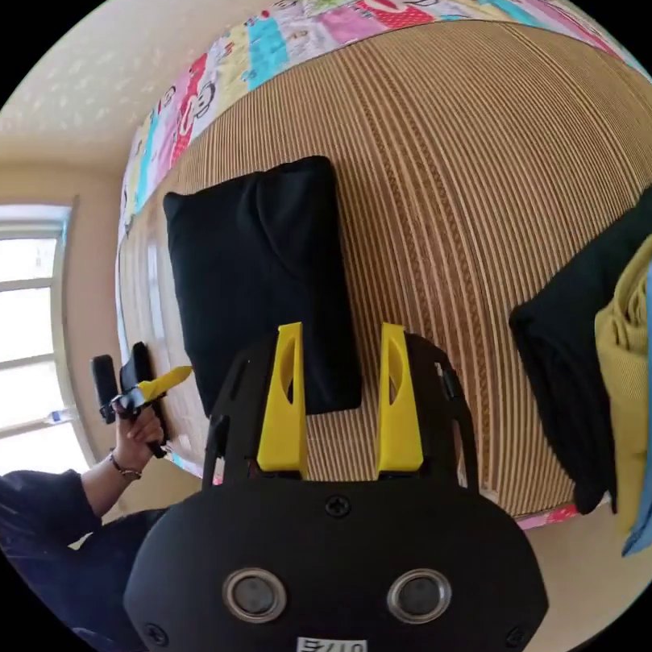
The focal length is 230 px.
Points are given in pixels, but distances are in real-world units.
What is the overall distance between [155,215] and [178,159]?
181 millimetres

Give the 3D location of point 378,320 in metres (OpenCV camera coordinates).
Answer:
(0.056, -0.006, 0.237)

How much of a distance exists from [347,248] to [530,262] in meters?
0.197

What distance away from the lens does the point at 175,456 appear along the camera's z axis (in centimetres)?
60.9

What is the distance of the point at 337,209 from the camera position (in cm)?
24.7

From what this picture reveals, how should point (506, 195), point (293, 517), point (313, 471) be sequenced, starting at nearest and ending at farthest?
point (293, 517)
point (506, 195)
point (313, 471)

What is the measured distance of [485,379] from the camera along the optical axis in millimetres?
189

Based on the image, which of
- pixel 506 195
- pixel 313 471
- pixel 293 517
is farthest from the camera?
pixel 313 471

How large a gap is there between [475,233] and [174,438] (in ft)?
2.826

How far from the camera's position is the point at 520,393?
0.561 ft

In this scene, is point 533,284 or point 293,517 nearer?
point 293,517

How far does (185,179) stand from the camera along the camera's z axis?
0.444 meters

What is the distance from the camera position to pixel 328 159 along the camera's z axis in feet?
0.810

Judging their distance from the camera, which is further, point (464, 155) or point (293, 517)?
point (464, 155)

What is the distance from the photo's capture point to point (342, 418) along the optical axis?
0.872 ft

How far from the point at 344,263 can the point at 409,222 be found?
3.37 inches

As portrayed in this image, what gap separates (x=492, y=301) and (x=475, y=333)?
1.38 inches

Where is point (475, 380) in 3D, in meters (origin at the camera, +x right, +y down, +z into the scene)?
(0.151, 0.055, 0.194)

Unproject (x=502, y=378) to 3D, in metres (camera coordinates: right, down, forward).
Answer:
(0.178, 0.052, 0.181)

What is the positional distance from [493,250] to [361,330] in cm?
16.3

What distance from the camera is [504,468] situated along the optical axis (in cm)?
17.5

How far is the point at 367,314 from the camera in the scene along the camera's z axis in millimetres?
243

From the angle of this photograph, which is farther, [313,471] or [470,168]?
[313,471]
